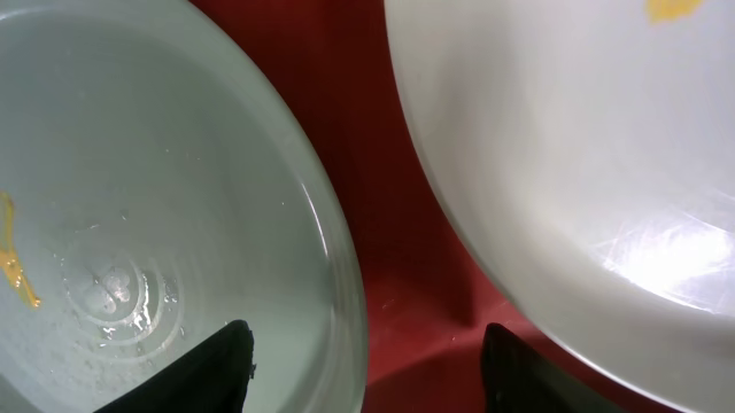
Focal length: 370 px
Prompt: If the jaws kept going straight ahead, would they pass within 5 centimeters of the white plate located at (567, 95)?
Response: No

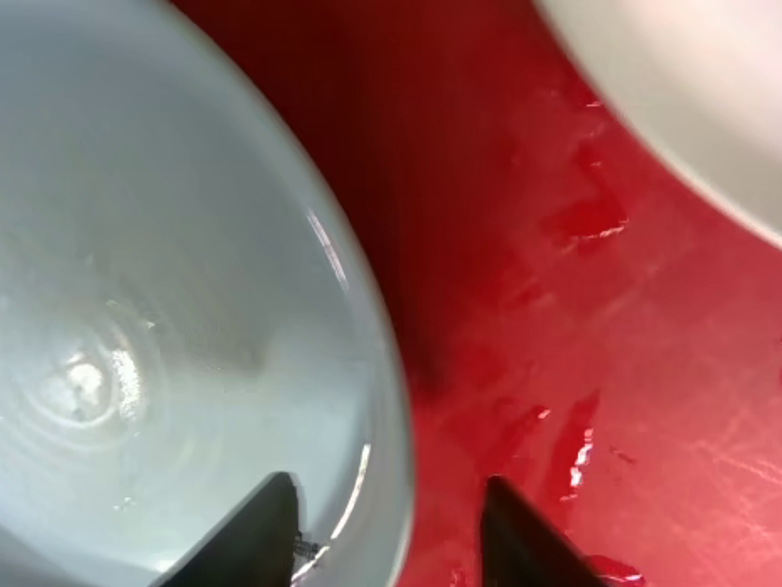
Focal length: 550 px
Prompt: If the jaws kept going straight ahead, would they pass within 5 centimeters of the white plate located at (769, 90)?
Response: No

